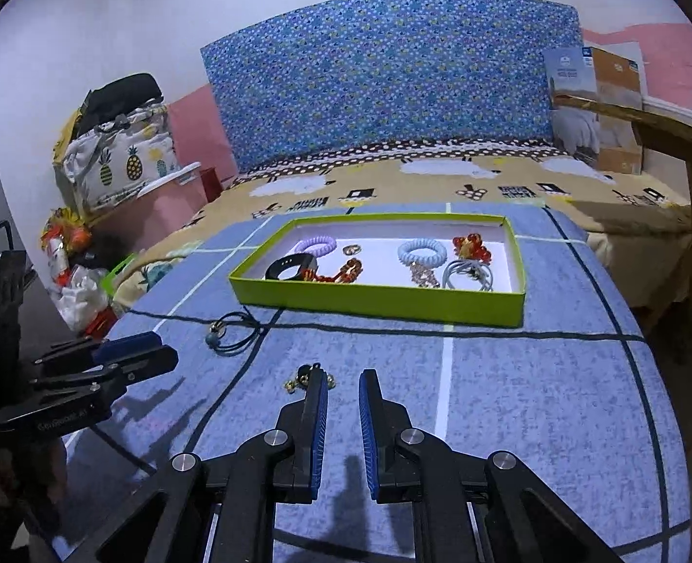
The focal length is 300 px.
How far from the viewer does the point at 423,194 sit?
0.718 m

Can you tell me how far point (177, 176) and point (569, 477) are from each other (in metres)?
1.340

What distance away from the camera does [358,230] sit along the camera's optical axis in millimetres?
382

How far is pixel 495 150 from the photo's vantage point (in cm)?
107.3

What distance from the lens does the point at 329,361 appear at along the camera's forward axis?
217 millimetres

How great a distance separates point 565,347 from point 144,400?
35.0 cm

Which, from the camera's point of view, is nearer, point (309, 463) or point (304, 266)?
point (309, 463)

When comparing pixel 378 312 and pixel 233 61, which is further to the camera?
pixel 233 61

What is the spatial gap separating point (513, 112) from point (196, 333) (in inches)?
60.27

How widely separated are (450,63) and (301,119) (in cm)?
77.8

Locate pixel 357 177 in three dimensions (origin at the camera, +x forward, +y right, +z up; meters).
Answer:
(0.962, 0.038, 0.347)

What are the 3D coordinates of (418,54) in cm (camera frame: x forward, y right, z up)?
(105.7, 33.3, 104.5)

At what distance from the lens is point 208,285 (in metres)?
0.365

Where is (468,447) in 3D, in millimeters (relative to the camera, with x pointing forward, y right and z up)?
(139, 69, -92)

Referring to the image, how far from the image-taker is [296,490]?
59 millimetres

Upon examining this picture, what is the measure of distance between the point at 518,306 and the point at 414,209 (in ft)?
0.887

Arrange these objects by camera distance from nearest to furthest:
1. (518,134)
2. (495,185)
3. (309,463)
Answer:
(309,463), (495,185), (518,134)

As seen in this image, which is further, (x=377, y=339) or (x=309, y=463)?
(x=377, y=339)

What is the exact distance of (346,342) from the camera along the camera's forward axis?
0.230m

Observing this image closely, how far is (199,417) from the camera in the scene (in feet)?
0.610

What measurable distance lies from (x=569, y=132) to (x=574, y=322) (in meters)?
1.284

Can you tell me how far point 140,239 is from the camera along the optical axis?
1.027 m

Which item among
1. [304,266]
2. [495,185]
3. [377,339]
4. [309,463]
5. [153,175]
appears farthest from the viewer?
[153,175]
